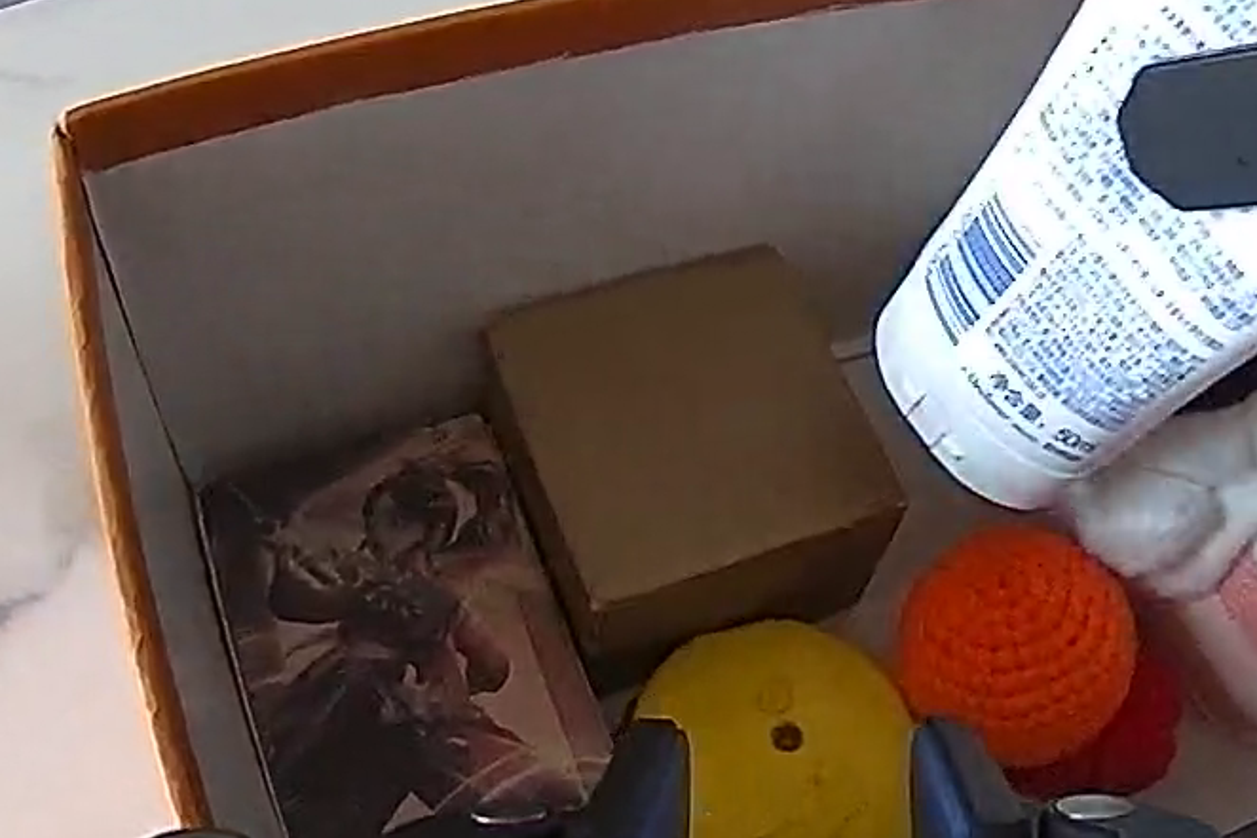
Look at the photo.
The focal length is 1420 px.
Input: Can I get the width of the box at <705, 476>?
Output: 6.0 cm
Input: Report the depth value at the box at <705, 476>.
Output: 23.6 cm
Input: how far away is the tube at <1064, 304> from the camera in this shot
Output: 19.0 cm
